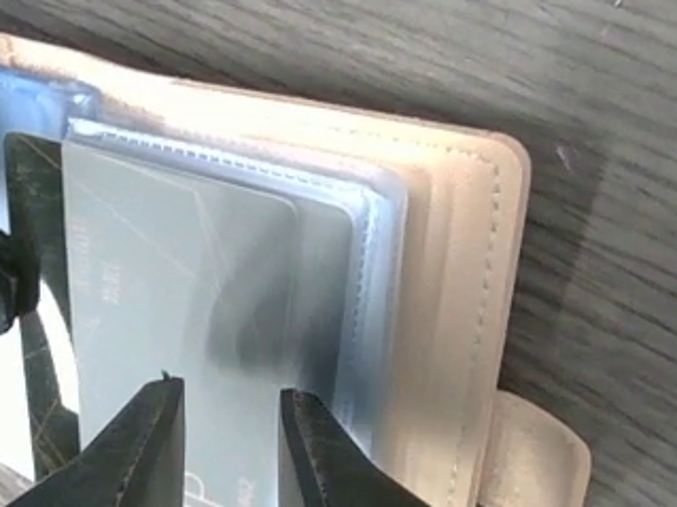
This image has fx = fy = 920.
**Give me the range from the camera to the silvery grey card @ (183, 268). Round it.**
The silvery grey card @ (183, 268) sits about 16 centimetres away.

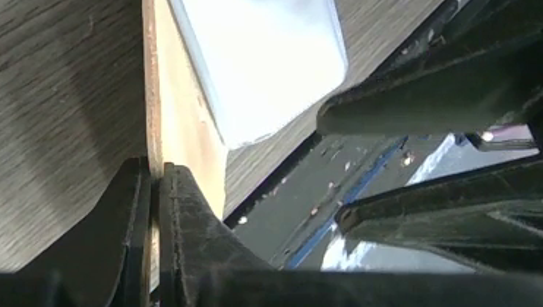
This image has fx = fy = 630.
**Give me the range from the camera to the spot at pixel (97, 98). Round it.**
The spot at pixel (97, 98) sits about 18 centimetres away.

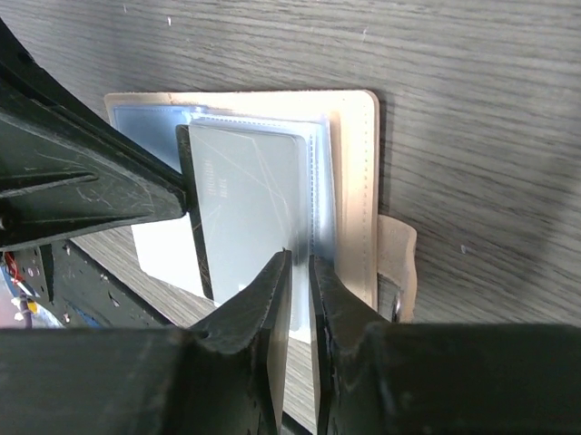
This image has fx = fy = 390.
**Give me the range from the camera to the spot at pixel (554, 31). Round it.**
The spot at pixel (554, 31) sits about 9 centimetres away.

